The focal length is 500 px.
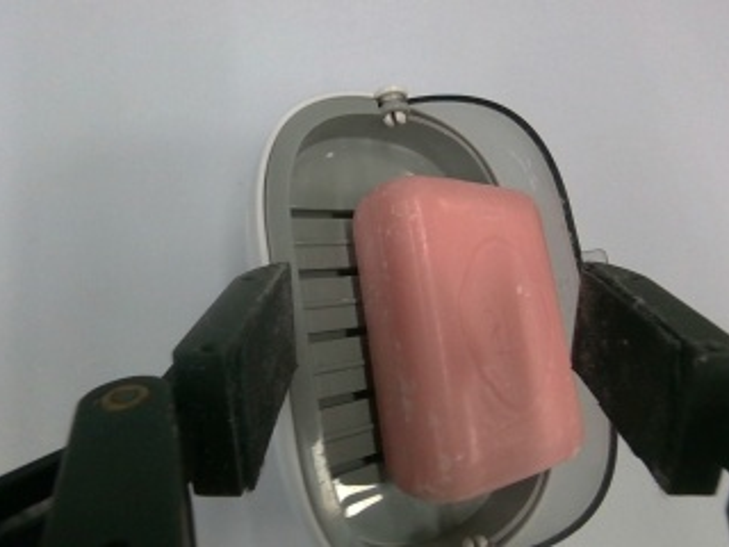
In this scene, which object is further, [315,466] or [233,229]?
[233,229]

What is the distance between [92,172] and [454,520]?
0.526 feet

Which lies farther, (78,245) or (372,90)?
(372,90)

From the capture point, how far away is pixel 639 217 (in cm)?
19.5

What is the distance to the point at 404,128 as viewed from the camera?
0.15 m

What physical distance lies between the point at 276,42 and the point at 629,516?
8.61 inches

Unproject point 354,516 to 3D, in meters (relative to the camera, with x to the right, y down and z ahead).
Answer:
(-0.002, 0.058, 0.119)

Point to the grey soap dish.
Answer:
(285, 172)

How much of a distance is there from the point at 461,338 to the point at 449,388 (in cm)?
1.2

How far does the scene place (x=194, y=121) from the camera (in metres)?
0.18

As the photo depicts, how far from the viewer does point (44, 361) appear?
161 mm

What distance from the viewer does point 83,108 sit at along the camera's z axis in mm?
180

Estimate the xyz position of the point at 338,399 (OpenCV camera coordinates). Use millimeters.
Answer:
(-6, 32, 125)

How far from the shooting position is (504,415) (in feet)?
0.39

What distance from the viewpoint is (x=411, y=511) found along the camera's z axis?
0.12 m

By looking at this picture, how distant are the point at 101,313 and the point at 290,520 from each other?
0.09m

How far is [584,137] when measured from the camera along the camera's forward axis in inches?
7.86

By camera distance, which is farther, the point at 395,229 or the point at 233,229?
the point at 233,229

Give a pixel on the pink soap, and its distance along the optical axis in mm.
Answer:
(465, 336), 120 mm
